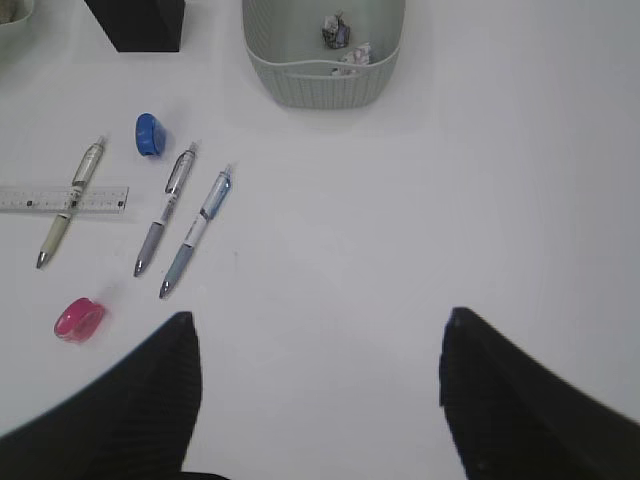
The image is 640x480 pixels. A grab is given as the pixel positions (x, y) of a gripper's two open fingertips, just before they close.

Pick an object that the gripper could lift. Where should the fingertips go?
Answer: [[134, 142], [173, 141]]

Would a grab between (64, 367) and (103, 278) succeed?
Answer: Yes

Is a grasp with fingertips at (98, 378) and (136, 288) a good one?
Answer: No

